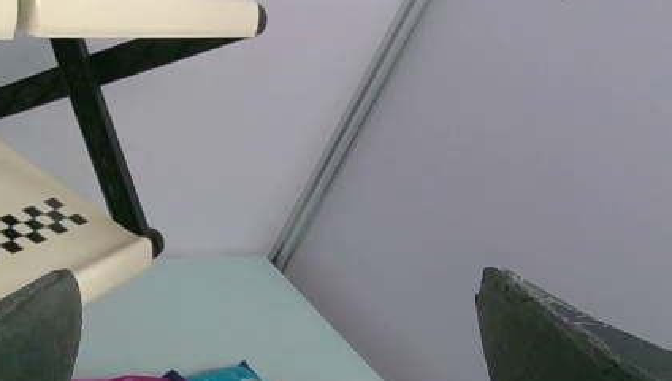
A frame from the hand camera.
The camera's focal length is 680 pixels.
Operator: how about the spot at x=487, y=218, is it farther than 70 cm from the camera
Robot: yes
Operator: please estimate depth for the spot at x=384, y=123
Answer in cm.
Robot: 107.5 cm from the camera.
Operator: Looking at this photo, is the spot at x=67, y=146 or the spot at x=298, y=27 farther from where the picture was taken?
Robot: The spot at x=298, y=27 sits farther back.
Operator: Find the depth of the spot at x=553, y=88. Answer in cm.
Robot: Around 90.7 cm.
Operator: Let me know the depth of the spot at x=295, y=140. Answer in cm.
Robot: It's about 104.2 cm away.
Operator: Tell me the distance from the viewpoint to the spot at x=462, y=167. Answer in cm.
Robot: Looks like 98.3 cm.
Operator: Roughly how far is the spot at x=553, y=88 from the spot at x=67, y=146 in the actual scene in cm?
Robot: Roughly 61.3 cm.
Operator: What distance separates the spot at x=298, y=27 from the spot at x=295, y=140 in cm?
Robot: roughly 19.4 cm
